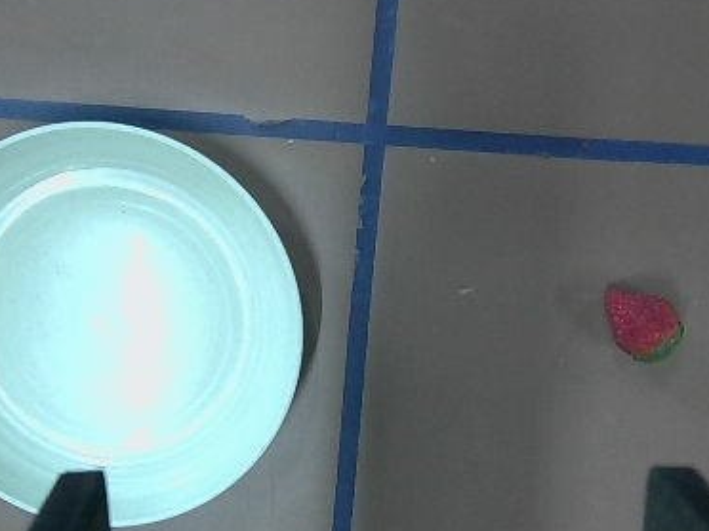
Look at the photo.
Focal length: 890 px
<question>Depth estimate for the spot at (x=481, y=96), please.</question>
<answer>42.3 cm</answer>
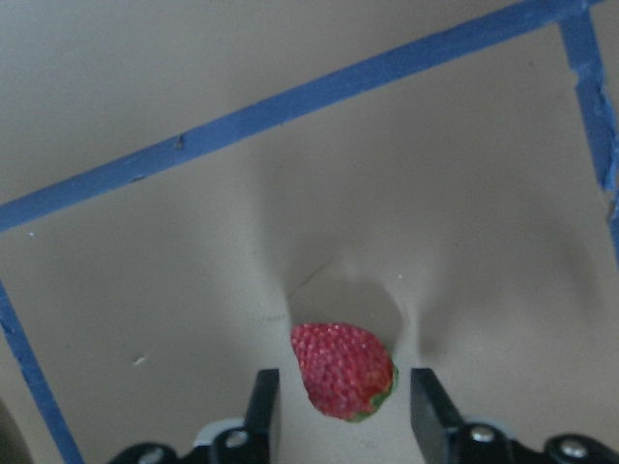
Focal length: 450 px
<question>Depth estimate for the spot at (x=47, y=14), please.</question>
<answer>16.3 cm</answer>
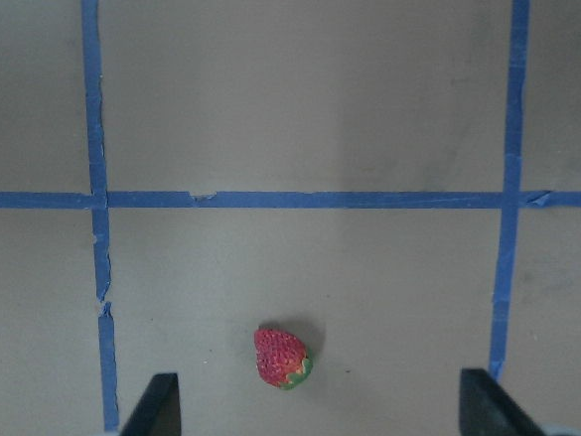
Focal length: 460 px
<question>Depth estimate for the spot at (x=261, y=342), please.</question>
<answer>27.3 cm</answer>
